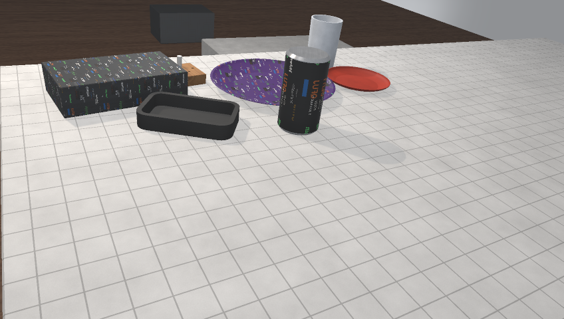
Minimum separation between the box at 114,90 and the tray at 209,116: 0.8 cm
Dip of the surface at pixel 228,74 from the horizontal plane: 16 degrees
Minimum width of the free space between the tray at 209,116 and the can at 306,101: 6.1 cm
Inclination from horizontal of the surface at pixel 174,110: 1 degree
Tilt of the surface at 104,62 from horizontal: 0 degrees
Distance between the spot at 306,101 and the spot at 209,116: 15.8 cm
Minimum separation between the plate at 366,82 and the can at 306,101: 16.5 cm
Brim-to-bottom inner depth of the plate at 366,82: 1.2 cm
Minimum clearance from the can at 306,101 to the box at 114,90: 16.5 cm
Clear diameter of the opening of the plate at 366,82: 13.2 cm
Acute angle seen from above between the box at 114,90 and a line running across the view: 37 degrees
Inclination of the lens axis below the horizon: 31 degrees
